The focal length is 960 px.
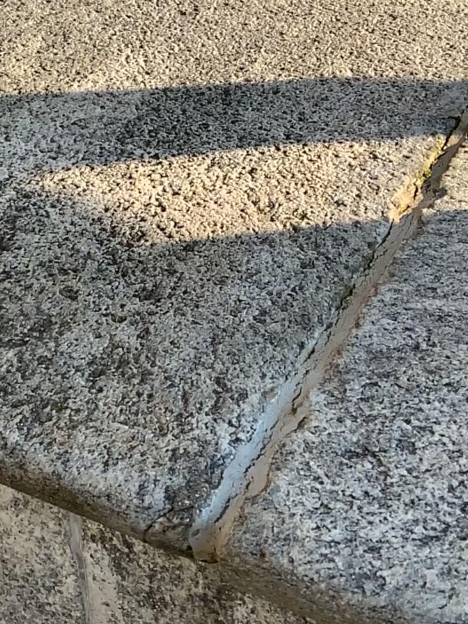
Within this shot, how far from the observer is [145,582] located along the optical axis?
0.74 m

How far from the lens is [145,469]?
19.6 inches

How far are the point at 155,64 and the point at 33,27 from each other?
169mm

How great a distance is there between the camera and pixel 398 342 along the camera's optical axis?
0.57 meters

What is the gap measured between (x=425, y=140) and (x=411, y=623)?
43 centimetres

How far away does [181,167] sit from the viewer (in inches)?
28.8

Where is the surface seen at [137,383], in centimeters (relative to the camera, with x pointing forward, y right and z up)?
(55, -5, -4)

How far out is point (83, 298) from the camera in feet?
1.99

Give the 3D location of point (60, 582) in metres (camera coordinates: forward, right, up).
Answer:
(0.80, -0.14, -0.22)

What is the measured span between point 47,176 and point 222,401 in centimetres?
28

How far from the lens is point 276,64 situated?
878 millimetres

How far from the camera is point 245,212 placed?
0.68 meters

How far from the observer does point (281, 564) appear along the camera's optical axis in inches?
18.2

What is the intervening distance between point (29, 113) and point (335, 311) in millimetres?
366

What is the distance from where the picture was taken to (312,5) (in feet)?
3.27

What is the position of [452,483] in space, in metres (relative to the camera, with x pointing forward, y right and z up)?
(0.48, 0.11, -0.08)
